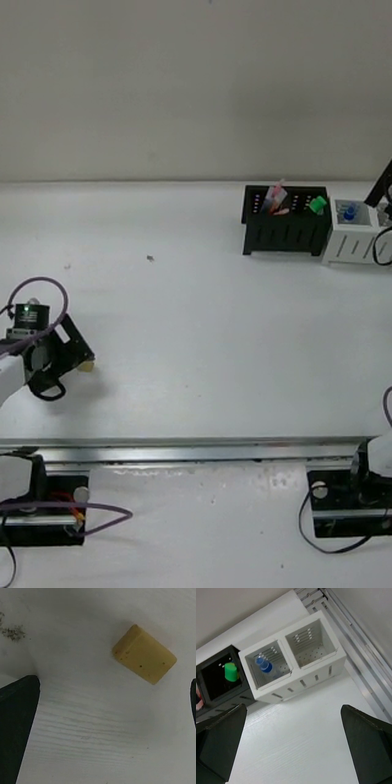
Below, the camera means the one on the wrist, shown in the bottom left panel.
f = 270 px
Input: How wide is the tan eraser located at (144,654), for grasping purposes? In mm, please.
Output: 23mm.
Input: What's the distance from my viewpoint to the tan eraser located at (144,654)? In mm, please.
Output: 150mm.
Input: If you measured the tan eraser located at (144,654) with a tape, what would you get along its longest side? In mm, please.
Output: 34mm.
